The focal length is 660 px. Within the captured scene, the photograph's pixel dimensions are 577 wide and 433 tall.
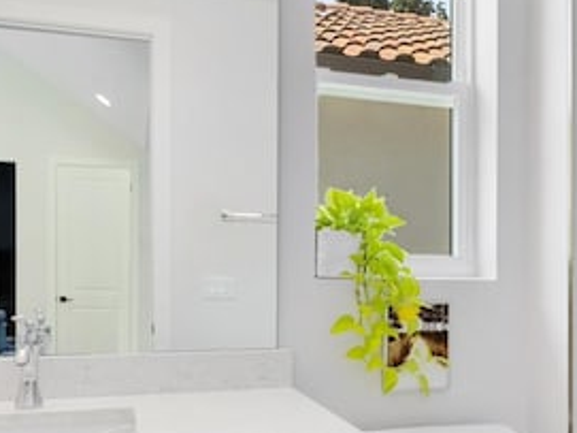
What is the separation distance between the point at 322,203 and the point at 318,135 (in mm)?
191

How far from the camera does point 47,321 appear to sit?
152 cm

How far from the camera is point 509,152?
1.95m

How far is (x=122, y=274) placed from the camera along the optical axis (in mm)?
1576

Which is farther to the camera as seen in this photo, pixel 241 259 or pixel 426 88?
pixel 426 88

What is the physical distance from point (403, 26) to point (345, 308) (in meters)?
0.91

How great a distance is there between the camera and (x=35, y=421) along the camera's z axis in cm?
135

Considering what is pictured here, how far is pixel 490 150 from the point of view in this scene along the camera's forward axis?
6.47 feet

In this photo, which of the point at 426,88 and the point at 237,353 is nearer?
the point at 237,353

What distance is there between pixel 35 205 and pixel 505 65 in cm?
136

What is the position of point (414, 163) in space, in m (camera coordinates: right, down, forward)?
(0.38, -0.16, 2.04)

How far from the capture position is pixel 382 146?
6.60 feet

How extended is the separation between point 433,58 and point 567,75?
41cm

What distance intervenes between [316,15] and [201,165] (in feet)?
1.84

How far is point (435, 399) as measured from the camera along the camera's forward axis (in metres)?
1.80

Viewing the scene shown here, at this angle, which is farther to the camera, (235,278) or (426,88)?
(426,88)

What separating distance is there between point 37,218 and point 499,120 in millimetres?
1293

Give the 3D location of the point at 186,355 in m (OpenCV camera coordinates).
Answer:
(-0.25, 0.34, 1.59)

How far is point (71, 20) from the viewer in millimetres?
1611

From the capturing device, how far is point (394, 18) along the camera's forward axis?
2077mm

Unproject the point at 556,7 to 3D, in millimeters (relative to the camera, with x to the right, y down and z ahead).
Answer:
(749, -576, 1899)
